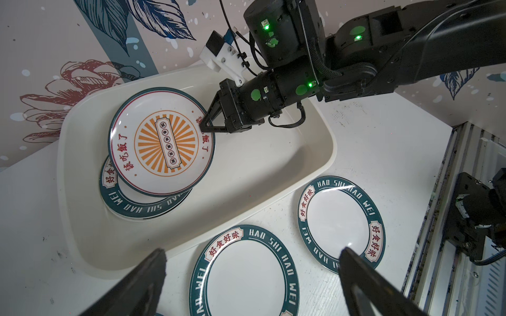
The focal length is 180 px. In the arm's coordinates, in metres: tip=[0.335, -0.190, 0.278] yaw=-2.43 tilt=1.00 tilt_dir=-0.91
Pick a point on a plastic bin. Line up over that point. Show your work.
Plastic bin: at (259, 163)
Where the gripper would land: (237, 264)
Offset right in the picture ≈ 0.044 m
Offset up in the picture ≈ 0.188 m
Picture right, in the arm's axes = (cos(yaw), sin(yaw)) = (cos(-2.43), sin(-2.43)) = (-0.757, -0.653)
Picture up, in the arm's axes = (-sin(yaw), cos(yaw)) = (0.653, -0.757)
Move = offset right * picture right + offset up * picture up = 0.044 * (-0.757, -0.653) + 0.188 * (0.653, -0.757) = (0.089, -0.171) m
New position = tip + move = (0.335, -0.190) + (0.089, -0.171) = (0.424, -0.361) m
Length of the move = sqrt(0.089^2 + (-0.171)^2) = 0.193 m
Lined up before moving (within 0.02 m)? 0.193 >= 0.02, so no
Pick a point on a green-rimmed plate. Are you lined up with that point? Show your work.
Green-rimmed plate: at (142, 210)
Where the gripper would land: (237, 264)
Offset right in the picture ≈ -0.176 m
Offset up in the picture ≈ 0.081 m
Picture right, in the arm's axes = (cos(yaw), sin(yaw)) = (cos(-2.43), sin(-2.43)) = (-0.757, -0.653)
Picture up, in the arm's axes = (-sin(yaw), cos(yaw)) = (0.653, -0.757)
Move = offset right * picture right + offset up * picture up = -0.176 * (-0.757, -0.653) + 0.081 * (0.653, -0.757) = (0.186, 0.054) m
New position = tip + move = (0.335, -0.190) + (0.186, 0.054) = (0.521, -0.136) m
Length of the move = sqrt(0.186^2 + 0.054^2) = 0.194 m
Lined up (within 0.02 m)? 0.194 >= 0.02, so no
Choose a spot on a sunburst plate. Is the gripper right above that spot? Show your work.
Sunburst plate: at (161, 142)
Where the gripper would land: (237, 264)
Offset right in the picture ≈ -0.147 m
Offset up in the picture ≈ 0.180 m
Picture right, in the arm's axes = (cos(yaw), sin(yaw)) = (cos(-2.43), sin(-2.43)) = (-0.757, -0.653)
Picture up, in the arm's axes = (-sin(yaw), cos(yaw)) = (0.653, -0.757)
Move = offset right * picture right + offset up * picture up = -0.147 * (-0.757, -0.653) + 0.180 * (0.653, -0.757) = (0.229, -0.040) m
New position = tip + move = (0.335, -0.190) + (0.229, -0.040) = (0.564, -0.230) m
Length of the move = sqrt(0.229^2 + (-0.040)^2) = 0.232 m
Lined up (within 0.02 m)? 0.232 >= 0.02, so no
